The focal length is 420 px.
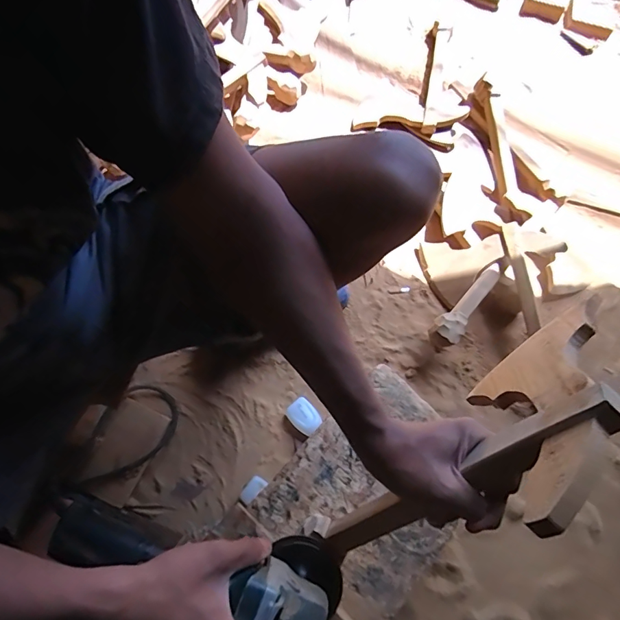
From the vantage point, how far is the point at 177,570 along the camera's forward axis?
332 mm

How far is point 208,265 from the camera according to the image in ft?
1.10

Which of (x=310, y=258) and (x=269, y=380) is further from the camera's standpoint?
(x=269, y=380)

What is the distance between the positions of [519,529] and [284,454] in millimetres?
395

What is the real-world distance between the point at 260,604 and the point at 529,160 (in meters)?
0.93

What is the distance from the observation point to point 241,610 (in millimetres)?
344

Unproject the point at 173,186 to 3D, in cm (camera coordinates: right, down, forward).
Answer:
(-8.9, -8.0, 27.4)

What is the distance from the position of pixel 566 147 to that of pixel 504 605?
911 millimetres

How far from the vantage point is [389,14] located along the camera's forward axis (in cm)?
111.8

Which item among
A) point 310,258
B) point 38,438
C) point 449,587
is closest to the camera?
point 310,258

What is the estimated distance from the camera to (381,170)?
0.32 metres

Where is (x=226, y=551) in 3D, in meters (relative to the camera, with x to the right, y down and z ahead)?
(-0.070, 0.204, 0.356)

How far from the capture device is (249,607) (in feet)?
1.14

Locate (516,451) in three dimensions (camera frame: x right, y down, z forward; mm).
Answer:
(156, 107, 318)

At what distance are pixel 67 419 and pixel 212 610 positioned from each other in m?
0.25

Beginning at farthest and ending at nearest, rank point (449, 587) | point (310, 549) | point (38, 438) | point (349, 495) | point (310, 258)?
point (449, 587), point (349, 495), point (310, 549), point (38, 438), point (310, 258)

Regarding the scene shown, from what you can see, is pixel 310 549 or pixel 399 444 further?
pixel 310 549

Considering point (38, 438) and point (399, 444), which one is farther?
point (38, 438)

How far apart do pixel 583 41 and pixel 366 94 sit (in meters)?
0.53

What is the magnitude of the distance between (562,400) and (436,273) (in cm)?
53.1

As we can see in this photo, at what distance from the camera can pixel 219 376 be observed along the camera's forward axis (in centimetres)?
73.3

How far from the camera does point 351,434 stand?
0.37 m

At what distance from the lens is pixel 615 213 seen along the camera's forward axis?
2.873 ft
